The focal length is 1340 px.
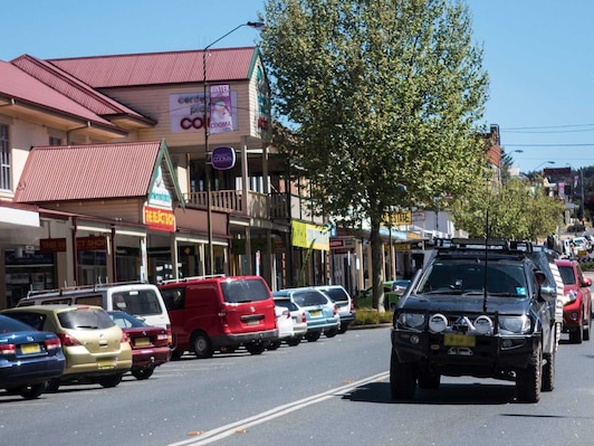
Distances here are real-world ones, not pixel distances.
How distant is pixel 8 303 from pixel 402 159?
16.5m

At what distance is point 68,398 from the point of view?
21.4 meters

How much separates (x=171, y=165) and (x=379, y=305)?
43.0 ft

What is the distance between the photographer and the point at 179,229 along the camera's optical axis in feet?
145

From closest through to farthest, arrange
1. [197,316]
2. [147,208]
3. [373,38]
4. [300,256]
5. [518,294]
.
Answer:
[518,294] → [197,316] → [147,208] → [373,38] → [300,256]

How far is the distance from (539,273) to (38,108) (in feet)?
81.3

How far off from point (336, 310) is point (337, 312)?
0.26ft

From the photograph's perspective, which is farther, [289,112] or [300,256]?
[300,256]

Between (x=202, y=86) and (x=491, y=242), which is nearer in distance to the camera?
(x=491, y=242)

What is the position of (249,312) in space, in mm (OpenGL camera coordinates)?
(-1144, -2154, -32343)

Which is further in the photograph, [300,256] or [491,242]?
[300,256]

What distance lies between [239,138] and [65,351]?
98.3 feet

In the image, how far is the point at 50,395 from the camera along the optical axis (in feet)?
74.5

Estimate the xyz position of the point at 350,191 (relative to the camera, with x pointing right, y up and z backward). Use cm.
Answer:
(203, 120, -5158)

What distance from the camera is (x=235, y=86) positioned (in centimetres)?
5155

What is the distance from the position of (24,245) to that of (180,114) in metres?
13.4

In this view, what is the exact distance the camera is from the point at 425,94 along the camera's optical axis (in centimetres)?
5134

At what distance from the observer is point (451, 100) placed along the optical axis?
50985 mm

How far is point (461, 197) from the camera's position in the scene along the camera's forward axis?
2160 inches

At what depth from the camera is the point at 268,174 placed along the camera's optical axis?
5919cm

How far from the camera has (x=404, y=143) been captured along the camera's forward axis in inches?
1959

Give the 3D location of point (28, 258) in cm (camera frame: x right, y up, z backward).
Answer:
(-816, -108, -4064)

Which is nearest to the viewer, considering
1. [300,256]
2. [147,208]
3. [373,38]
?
[147,208]
